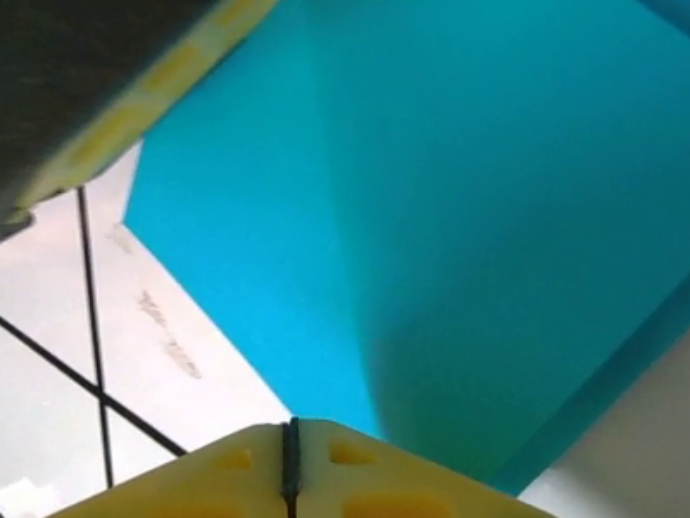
Question: Estimate how far the spot at pixel 11,249 lies from the paper at 537,166 in the physical scene. Give it in cm.
Answer: 16 cm

Question: Distance of the paper at 537,166 from the lens in cm?
Answer: 9 cm

Question: Tell me how far into the scene the spot at pixel 299,63 sits, measured from the camera. Give it in cm.
Answer: 10 cm

Question: How far from the camera would you say the spot at pixel 513,202 is in cm?
Answer: 9 cm

